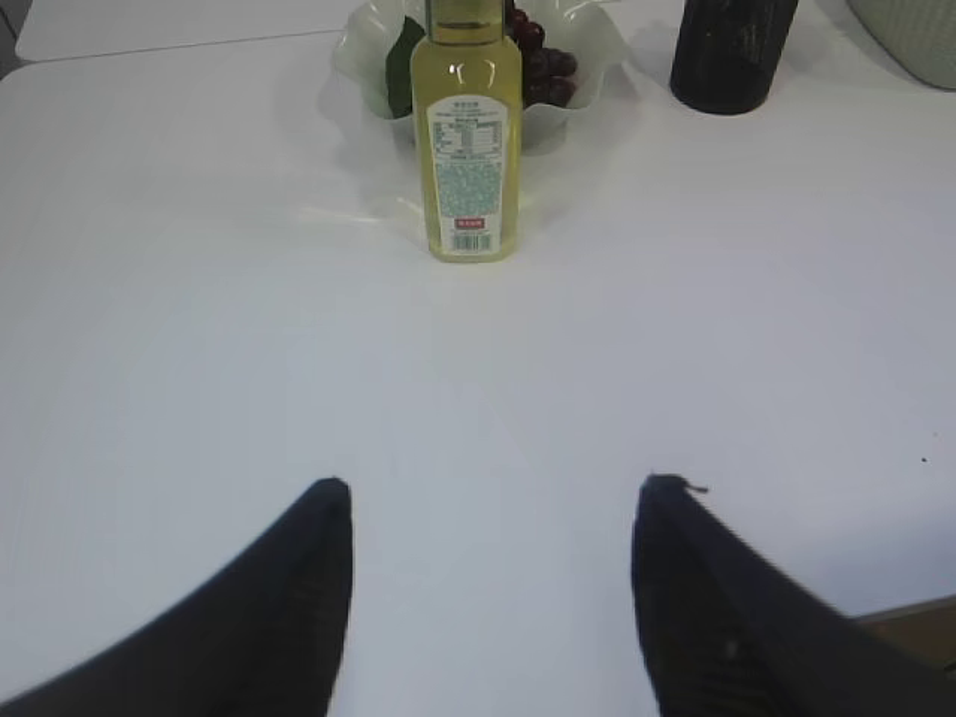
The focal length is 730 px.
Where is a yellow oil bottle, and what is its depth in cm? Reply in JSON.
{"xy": [471, 148], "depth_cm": 41.6}
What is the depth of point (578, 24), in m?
0.604
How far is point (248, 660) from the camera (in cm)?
7.4
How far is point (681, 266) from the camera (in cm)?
48.2
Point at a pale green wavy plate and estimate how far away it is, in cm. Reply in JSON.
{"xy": [360, 44], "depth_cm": 57.6}
